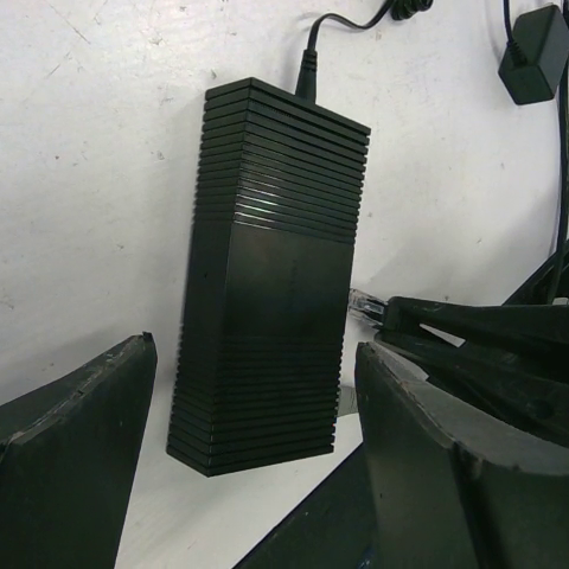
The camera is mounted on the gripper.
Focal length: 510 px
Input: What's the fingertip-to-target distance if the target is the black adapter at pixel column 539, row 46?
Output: Roughly 296 mm
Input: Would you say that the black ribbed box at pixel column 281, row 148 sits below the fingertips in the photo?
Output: No
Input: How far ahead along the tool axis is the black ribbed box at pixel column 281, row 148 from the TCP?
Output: Roughly 76 mm
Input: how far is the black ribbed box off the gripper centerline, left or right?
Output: 8 mm to the right
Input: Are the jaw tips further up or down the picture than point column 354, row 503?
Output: Up
